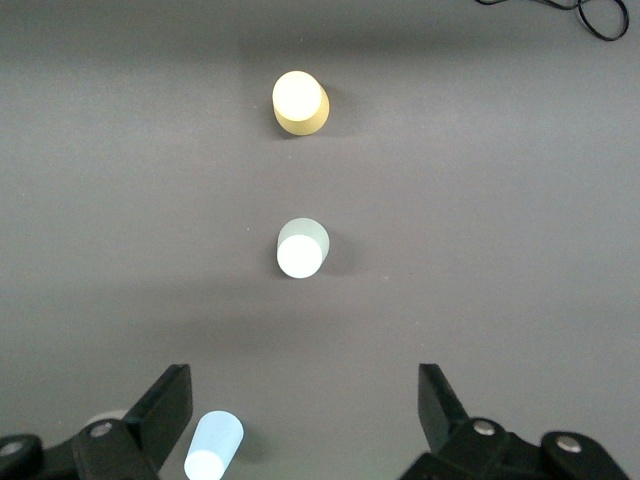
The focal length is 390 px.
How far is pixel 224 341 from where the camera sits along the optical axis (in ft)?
1.972

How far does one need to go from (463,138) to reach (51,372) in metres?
0.729

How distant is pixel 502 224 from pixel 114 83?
1.916ft

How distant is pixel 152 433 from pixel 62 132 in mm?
573

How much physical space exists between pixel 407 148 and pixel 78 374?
2.036ft

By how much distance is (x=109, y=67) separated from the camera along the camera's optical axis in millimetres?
528

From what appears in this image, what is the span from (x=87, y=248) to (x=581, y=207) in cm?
73.0

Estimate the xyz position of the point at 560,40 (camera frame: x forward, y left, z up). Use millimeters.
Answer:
(514, -319, 270)

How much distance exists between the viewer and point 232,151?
546mm

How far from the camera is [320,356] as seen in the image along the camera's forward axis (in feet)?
1.980

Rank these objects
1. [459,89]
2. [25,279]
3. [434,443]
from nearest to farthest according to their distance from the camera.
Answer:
[434,443]
[459,89]
[25,279]

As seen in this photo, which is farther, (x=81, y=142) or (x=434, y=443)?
(x=81, y=142)

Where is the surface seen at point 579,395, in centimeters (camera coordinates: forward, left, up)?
(61.0, -40.9, -24.5)

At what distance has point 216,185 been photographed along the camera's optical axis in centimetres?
55.6

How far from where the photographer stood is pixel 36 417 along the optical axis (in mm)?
631

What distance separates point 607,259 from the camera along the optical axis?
56.7 cm

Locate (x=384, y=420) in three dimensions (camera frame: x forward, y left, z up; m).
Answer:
(0.623, -0.100, -0.290)

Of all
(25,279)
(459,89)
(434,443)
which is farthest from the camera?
(25,279)

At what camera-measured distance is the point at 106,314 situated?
0.595 meters

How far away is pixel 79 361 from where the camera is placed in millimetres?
611

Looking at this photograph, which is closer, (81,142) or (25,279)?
(81,142)

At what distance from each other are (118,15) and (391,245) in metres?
0.490
